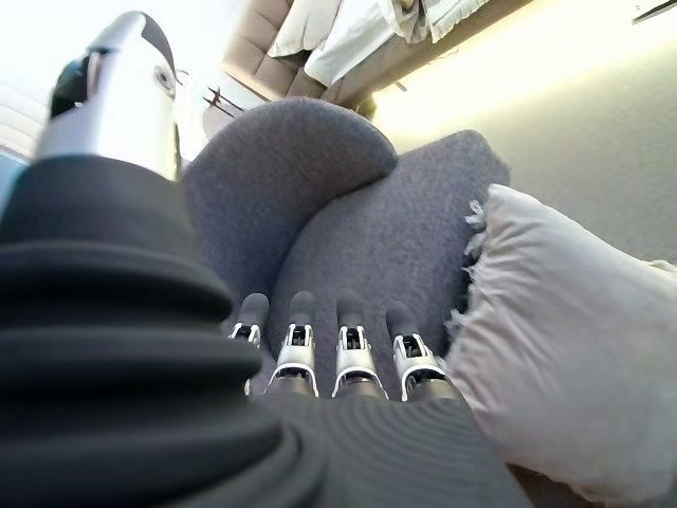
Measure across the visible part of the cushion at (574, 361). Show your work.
True size ≈ 31.5 cm
Endpoints: (545, 473), (605, 243)
Size in pixels = √((605 − 545)² + (473 − 243)²) = 238 px
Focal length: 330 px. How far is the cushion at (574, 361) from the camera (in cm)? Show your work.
Distance from the camera = focal length × true size ÷ size in pixels = 330 × 31.5 ÷ 238 = 43.7 cm
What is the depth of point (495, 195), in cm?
52.0
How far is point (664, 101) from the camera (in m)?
0.697
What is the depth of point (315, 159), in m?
0.791
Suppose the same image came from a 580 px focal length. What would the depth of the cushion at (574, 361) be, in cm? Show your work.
Distance from the camera = focal length × true size ÷ size in pixels = 580 × 31.5 ÷ 238 = 76.8 cm
